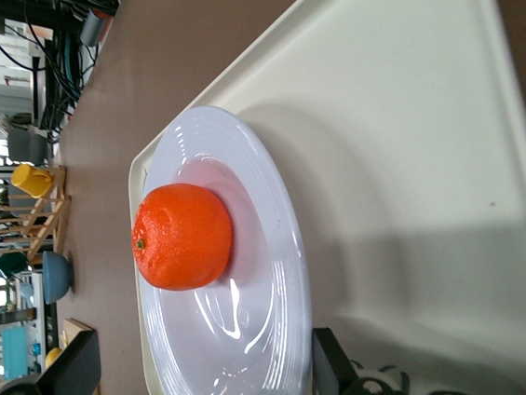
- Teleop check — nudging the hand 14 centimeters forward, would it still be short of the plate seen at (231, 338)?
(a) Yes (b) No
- (b) No
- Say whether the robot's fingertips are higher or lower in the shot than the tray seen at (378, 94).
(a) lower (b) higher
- (a) lower
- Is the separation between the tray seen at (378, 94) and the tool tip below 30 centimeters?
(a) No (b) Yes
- (b) Yes
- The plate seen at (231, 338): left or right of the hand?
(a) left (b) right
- (b) right
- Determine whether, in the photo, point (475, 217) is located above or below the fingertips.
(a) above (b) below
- (a) above
